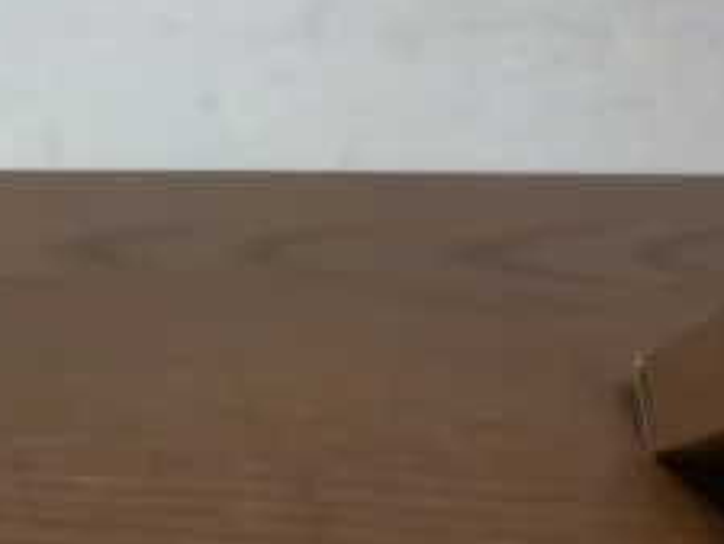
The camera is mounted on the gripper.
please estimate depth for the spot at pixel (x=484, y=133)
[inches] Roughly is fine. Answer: Roughly 24in.
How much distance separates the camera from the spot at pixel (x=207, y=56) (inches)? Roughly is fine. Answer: Roughly 22in.
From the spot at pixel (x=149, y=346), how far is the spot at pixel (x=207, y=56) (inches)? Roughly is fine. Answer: Roughly 8in.
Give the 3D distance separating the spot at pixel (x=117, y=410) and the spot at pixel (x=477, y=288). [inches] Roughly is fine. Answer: Roughly 8in.
